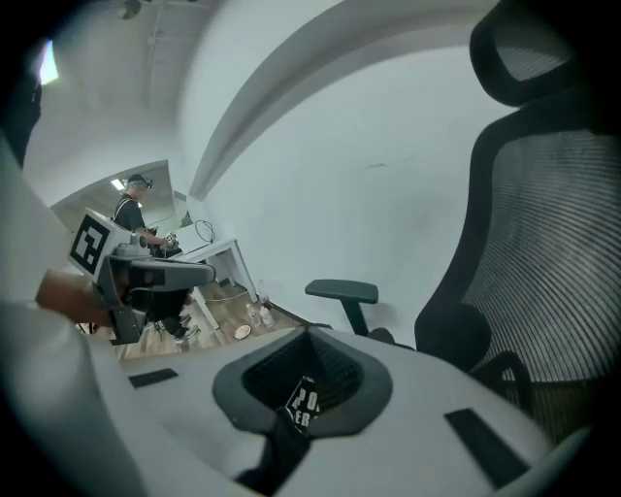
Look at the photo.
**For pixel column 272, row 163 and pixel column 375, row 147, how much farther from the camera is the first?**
27.8 centimeters.

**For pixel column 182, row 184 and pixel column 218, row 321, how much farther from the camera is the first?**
23.1 centimeters.

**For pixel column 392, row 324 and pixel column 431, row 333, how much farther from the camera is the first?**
34.2 centimeters.

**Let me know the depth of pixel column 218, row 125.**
58.2 centimeters.

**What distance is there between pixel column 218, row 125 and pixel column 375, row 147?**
82.1 centimeters.

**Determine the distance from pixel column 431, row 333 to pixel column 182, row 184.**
257.2 centimeters.

